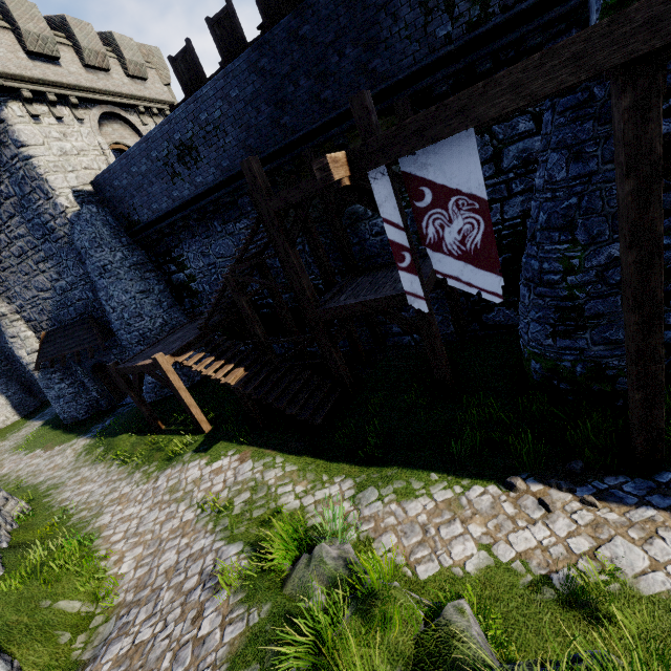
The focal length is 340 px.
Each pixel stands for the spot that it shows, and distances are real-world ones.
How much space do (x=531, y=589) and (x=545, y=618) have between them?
1.05ft

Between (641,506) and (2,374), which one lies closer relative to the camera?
(641,506)

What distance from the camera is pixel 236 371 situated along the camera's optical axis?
1060 centimetres

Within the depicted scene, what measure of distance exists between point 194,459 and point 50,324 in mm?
13961

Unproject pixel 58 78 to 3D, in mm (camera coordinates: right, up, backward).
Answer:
(-11779, 10932, -14250)

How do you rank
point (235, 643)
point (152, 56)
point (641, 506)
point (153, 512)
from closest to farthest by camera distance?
point (235, 643) < point (641, 506) < point (153, 512) < point (152, 56)

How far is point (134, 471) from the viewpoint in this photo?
11672mm

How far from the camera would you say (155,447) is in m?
12.5

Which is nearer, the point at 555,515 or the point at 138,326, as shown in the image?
the point at 555,515

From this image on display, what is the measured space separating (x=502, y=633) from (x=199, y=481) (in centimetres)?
794

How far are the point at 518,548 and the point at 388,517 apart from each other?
2093 mm

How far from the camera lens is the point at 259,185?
8.05m

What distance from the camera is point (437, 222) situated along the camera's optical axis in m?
5.41

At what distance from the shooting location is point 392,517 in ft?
19.9

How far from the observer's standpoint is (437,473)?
658 cm

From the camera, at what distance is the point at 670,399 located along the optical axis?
6.19 meters

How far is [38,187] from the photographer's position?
549 inches

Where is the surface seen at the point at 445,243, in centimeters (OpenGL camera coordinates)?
(180, 151, -552)

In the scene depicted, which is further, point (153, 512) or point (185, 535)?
point (153, 512)

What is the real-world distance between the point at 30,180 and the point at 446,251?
17426 millimetres

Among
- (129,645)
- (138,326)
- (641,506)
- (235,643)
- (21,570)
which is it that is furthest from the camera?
(138,326)

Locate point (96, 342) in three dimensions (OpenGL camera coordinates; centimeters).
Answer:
(-1150, -33, -1617)

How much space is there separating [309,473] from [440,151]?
23.6 ft
